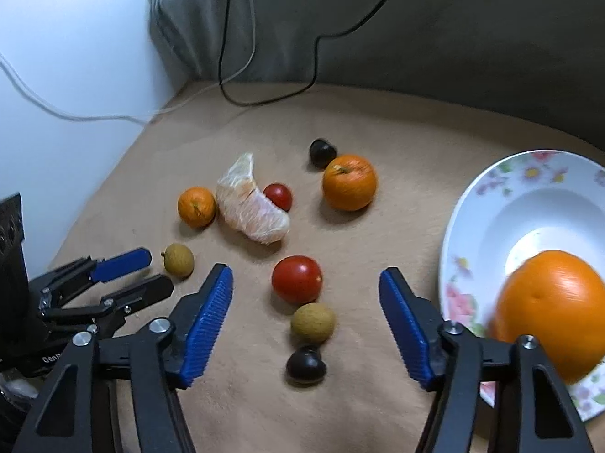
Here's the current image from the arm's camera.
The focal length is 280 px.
**Pushing a blind up over this picture from the bottom, which disappears first: the red tomato at <297, 274> or the peeled pomelo segment?**
the red tomato

**If rows were numbered upward starting from the bottom edge, which of the peeled pomelo segment or the red tomato at <297, 274> would be in a lower-numbered row?**
the red tomato

